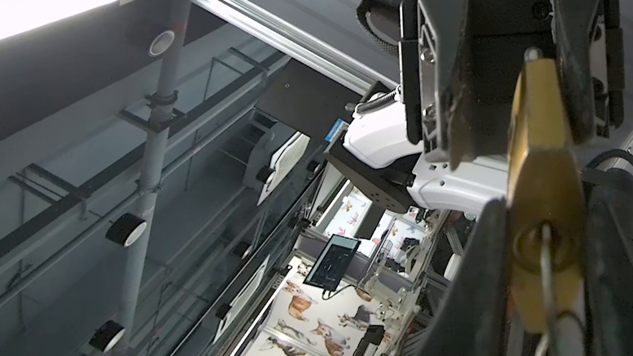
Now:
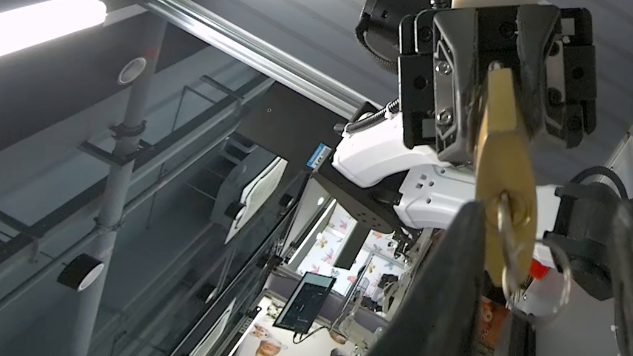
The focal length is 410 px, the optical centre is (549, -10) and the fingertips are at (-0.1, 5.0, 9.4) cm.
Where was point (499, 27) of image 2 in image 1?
[530, 8]
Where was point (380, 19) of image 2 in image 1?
out of view
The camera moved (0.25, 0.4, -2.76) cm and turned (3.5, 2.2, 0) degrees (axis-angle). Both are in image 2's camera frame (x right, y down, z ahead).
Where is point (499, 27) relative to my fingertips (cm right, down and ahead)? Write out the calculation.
Same point in image 1: (530, 8)
Lens distortion: small, but non-square pixels can throw off triangulation
Depth by eye ≈ 20.1 cm
Right of the camera = (x − centre x) × depth ÷ focal length = (499 − 549) × 20.1 ÷ 410 = -2.5 cm
Down from the camera = (y − centre y) × depth ÷ focal length = (27 − (-10)) × 20.1 ÷ 410 = 1.8 cm
Offset = (right, down, depth) − fingertips = (-2.5, 1.8, 20.1) − (-0.1, 5.0, 9.4) = (-2.4, -3.2, 10.7) cm
Would the fingertips close on that exact spot? no
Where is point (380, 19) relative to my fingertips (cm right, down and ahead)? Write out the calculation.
Same point in image 1: out of view, so can't triangulate
Depth by eye ≈ 27.3 cm
Right of the camera = (x − centre x) × depth ÷ focal length = (380 − 549) × 27.3 ÷ 410 = -11.3 cm
Down from the camera = (y − centre y) × depth ÷ focal length = (19 − (-10)) × 27.3 ÷ 410 = 1.9 cm
Offset = (right, down, depth) − fingertips = (-11.3, 1.9, 27.3) − (-0.1, 5.0, 9.4) = (-11.2, -3.1, 17.9) cm
Would the fingertips close on that exact spot? no
